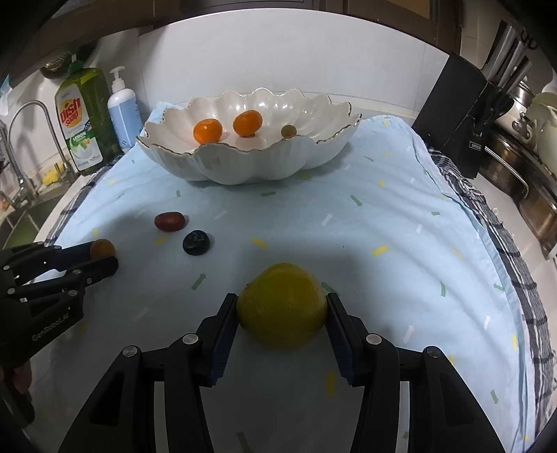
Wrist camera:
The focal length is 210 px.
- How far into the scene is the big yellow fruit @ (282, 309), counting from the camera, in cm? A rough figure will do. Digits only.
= 9
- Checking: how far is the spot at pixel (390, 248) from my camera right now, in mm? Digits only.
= 167
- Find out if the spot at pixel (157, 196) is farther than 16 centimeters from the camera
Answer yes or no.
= Yes.
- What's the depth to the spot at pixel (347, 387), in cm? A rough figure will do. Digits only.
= 10
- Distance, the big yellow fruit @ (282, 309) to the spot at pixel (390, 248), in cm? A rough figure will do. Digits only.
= 12
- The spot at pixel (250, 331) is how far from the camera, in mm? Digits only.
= 99
